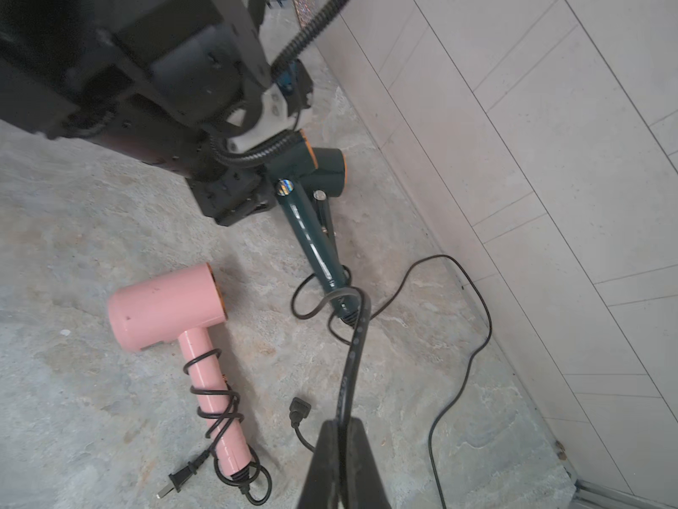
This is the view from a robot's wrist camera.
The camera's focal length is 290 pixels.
| the point at 331,478 depth (from camera) | 6.4 centimeters |
| the green hair dryer at pixel 311,234 depth from viewpoint | 33.2 centimeters |
| line length the green hair dryer at pixel 311,234 to the point at 505,24 | 35.7 centimeters |
| camera depth of the point at 410,185 | 61.7 centimeters |
| distance from camera to the point at 332,370 | 44.0 centimeters |
